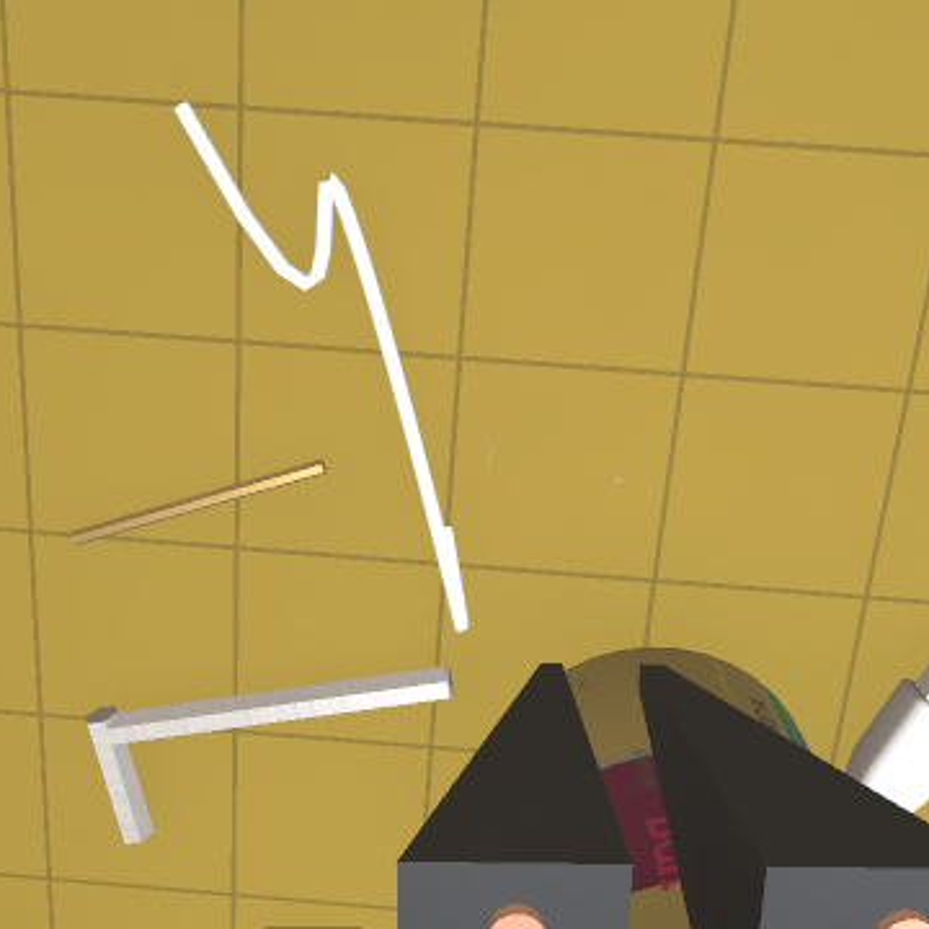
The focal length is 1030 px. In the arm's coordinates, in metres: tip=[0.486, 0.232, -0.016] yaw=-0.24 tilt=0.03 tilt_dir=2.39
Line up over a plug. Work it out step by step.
Plug: at (927, 723)
Where the gripper would land: (566, 523)
Error right in the image ~ 0.079 m
Error up in the image ~ -0.040 m
Image right, in the arm's axes = (cos(yaw), sin(yaw)) = (cos(-0.24), sin(-0.24)) = (0.971, -0.238)
Image up, in the arm's axes = (-sin(yaw), cos(yaw)) = (0.238, 0.971)
Move = error right * image right + error up * image up = 0.079 * (0.971, -0.238) + (-0.040) * (0.238, 0.971) = (0.067, -0.058) m
New position = tip + move = (0.486, 0.232) + (0.067, -0.058) = (0.553, 0.174) m
Length of the move = sqrt(0.067**2 + (-0.058)**2) = 0.089 m
Lined up before moving (within 0.02 m)? 0.089 >= 0.02, so no
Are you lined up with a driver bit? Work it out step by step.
Driver bit: at (197, 501)
Where the gripper would land: (566, 523)
Error right in the image ~ -0.081 m
Error up in the image ~ 0.005 m
Image right, in the arm's axes = (cos(yaw), sin(yaw)) = (cos(-0.24), sin(-0.24)) = (0.971, -0.238)
Image up, in the arm's axes = (-sin(yaw), cos(yaw)) = (0.238, 0.971)
Move = error right * image right + error up * image up = -0.081 * (0.971, -0.238) + 0.005 * (0.238, 0.971) = (-0.077, 0.024) m
New position = tip + move = (0.486, 0.232) + (-0.077, 0.024) = (0.409, 0.256) m
Length of the move = sqrt((-0.077)**2 + 0.024**2) = 0.081 m
Lined up (within 0.02 m)? 0.081 >= 0.02, so no
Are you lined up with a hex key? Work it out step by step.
Hex key: at (238, 713)
Where the gripper would land: (566, 523)
Error right in the image ~ -0.074 m
Error up in the image ~ -0.046 m
Image right, in the arm's axes = (cos(yaw), sin(yaw)) = (cos(-0.24), sin(-0.24)) = (0.971, -0.238)
Image up, in the arm's axes = (-sin(yaw), cos(yaw)) = (0.238, 0.971)
Move = error right * image right + error up * image up = -0.074 * (0.971, -0.238) + (-0.046) * (0.238, 0.971) = (-0.083, -0.027) m
New position = tip + move = (0.486, 0.232) + (-0.083, -0.027) = (0.403, 0.205) m
Length of the move = sqrt((-0.083)**2 + (-0.027)**2) = 0.087 m
Lined up (within 0.02 m)? 0.087 >= 0.02, so no
